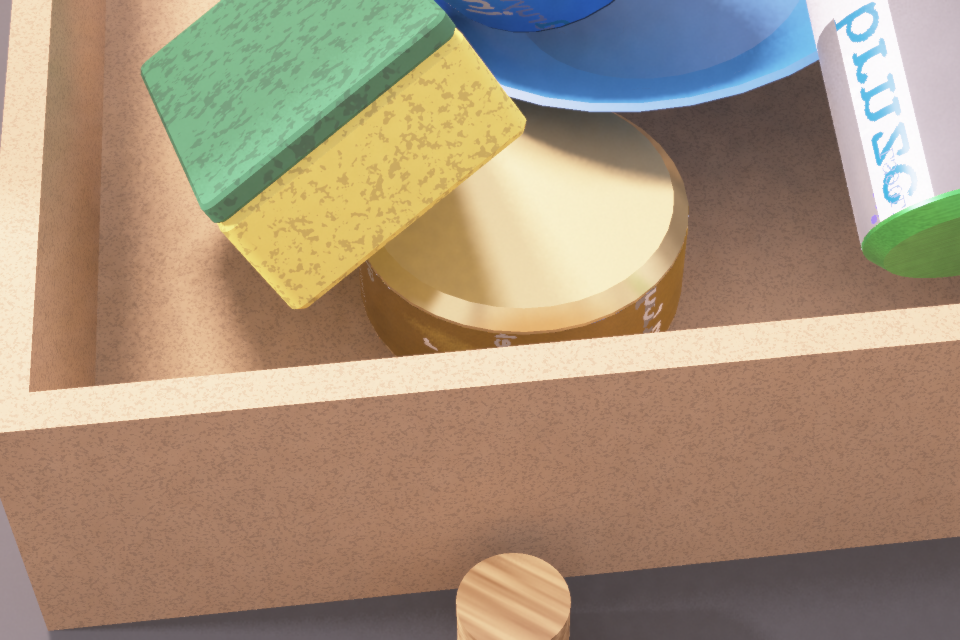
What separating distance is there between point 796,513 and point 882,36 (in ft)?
0.364

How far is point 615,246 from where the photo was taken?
0.455 meters

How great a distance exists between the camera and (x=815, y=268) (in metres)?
0.496

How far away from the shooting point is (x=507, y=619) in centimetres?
39.9

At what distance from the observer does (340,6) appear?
439mm

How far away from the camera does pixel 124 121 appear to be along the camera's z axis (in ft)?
1.763

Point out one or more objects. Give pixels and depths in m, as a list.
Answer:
- can (539, 244): 0.456 m

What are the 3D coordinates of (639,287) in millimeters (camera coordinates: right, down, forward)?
(39, -8, 449)

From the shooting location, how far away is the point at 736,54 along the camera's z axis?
50.3 centimetres

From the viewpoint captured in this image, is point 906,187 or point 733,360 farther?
point 906,187

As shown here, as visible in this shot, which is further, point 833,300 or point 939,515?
point 833,300

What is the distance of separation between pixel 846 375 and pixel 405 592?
0.117 m

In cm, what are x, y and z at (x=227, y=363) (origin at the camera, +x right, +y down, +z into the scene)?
(-6.5, 1.1, 47.7)

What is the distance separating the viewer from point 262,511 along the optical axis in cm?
40.3

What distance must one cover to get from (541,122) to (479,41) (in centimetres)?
4.0

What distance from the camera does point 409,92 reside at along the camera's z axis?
1.332ft

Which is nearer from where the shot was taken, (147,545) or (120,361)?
(147,545)

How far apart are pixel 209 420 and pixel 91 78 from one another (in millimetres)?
178
